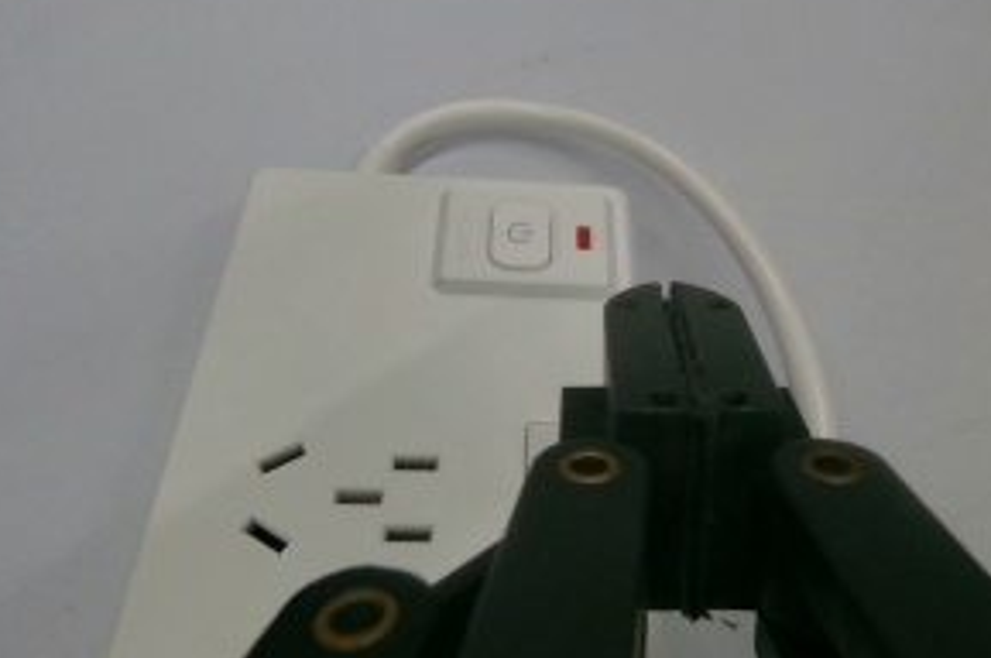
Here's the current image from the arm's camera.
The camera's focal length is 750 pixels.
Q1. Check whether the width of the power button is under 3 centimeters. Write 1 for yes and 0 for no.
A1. 1

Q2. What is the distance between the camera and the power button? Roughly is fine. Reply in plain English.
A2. 16 centimeters.

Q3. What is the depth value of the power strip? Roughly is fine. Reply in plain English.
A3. I'd estimate 15 centimeters.

